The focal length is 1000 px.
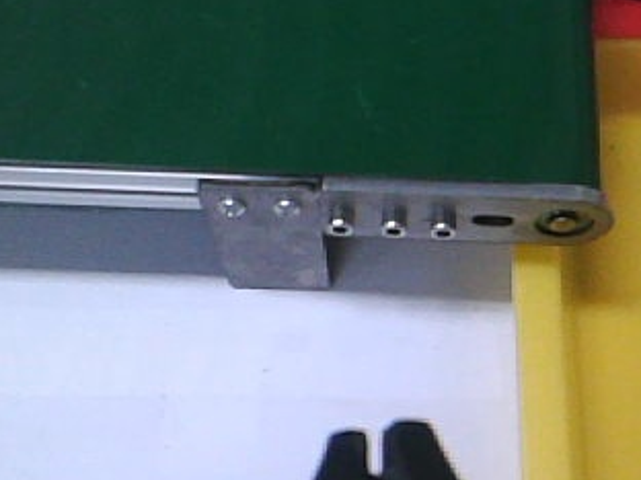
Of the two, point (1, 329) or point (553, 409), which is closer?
point (553, 409)

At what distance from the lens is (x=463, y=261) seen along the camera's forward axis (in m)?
0.346

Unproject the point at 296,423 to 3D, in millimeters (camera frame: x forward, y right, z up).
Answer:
(325, -7, -59)

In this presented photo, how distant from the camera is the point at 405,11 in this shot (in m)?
0.304

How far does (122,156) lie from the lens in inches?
11.35

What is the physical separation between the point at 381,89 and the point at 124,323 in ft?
0.405

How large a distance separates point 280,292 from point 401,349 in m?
0.047

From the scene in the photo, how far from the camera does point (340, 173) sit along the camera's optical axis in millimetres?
280

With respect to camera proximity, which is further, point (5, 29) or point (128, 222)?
point (128, 222)

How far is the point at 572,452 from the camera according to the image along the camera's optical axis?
0.289 metres

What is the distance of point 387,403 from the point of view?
12.82 inches

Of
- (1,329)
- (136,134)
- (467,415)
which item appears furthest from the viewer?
(1,329)

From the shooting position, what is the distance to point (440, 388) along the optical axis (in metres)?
0.326

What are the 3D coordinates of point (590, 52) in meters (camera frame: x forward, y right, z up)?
(0.298, 0.081, 0.056)

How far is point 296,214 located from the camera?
29.3cm

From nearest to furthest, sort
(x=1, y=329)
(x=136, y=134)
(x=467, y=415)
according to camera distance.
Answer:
(x=136, y=134)
(x=467, y=415)
(x=1, y=329)

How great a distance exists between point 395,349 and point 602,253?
0.256ft

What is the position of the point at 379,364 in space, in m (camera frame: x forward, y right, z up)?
(0.332, 0.019, -0.041)

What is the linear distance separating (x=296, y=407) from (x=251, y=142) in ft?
0.303

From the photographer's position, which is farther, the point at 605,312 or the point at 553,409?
the point at 605,312

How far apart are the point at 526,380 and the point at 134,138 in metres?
0.135

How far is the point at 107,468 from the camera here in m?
0.324

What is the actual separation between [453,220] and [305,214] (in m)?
0.043
